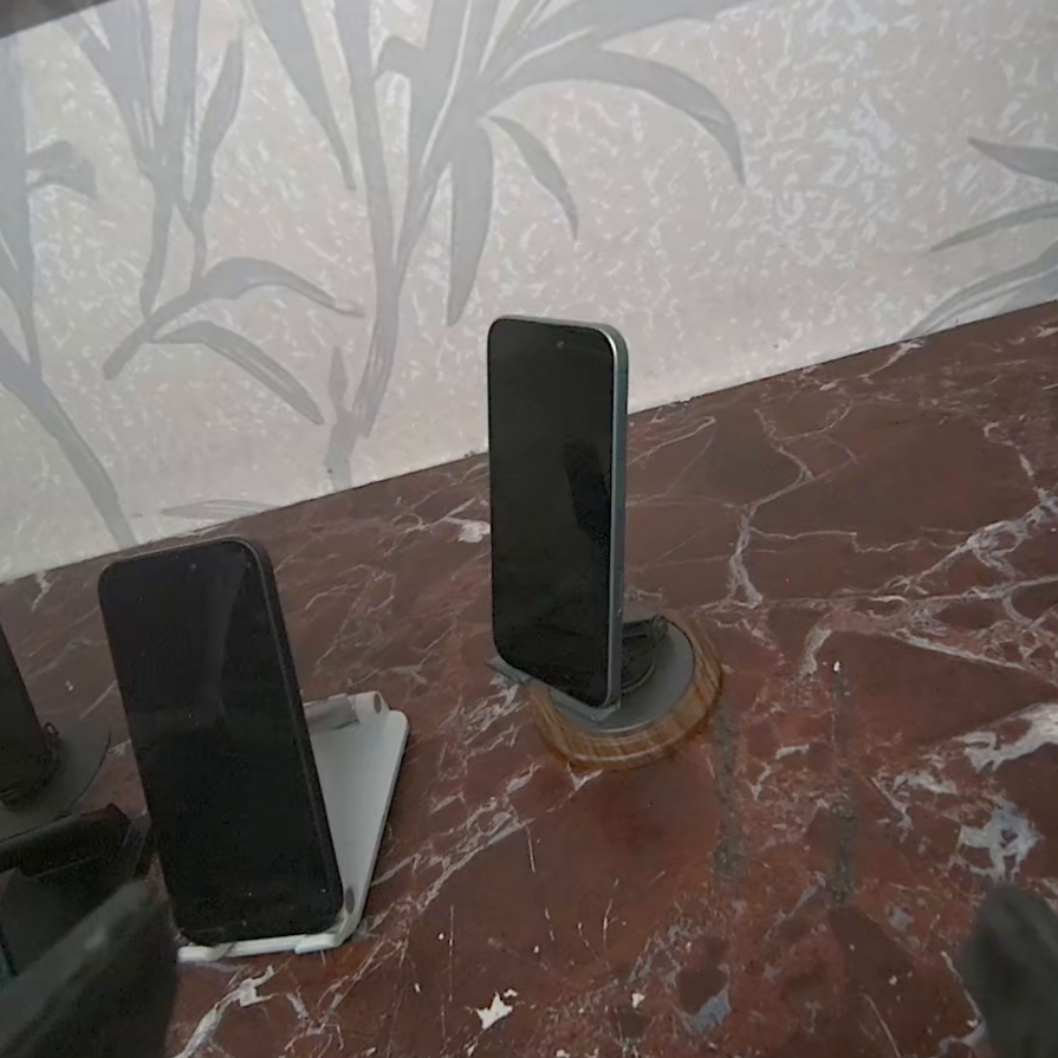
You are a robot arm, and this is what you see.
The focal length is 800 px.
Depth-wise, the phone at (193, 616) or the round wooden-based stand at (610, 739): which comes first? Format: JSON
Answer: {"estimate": "phone"}
